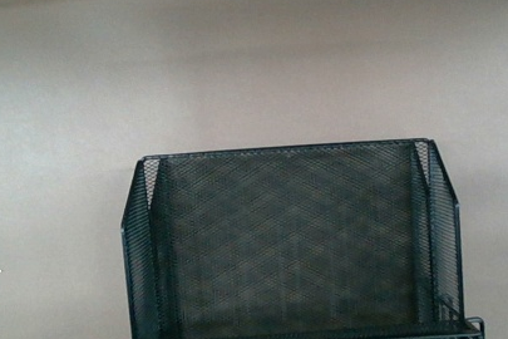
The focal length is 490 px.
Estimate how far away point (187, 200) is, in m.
0.467
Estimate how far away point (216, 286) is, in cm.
47.3
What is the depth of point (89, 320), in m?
0.478
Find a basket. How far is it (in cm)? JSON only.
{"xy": [285, 265], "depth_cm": 47.2}
